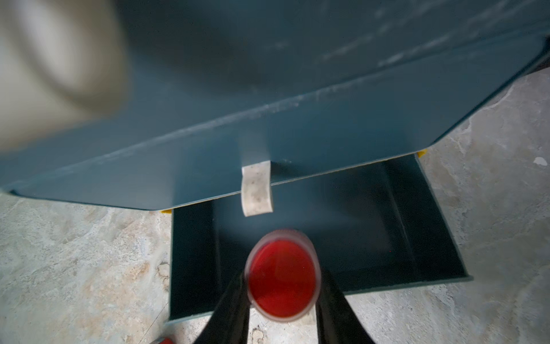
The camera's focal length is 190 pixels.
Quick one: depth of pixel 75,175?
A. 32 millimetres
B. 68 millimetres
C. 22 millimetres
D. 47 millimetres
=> B.
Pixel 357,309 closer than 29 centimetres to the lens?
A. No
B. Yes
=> B.
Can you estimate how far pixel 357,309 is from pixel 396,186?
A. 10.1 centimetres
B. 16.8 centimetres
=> A.
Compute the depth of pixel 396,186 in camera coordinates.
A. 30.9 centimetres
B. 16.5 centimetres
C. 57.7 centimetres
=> B.
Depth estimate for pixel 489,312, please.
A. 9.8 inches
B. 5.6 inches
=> B.
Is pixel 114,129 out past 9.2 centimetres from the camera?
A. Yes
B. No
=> B.
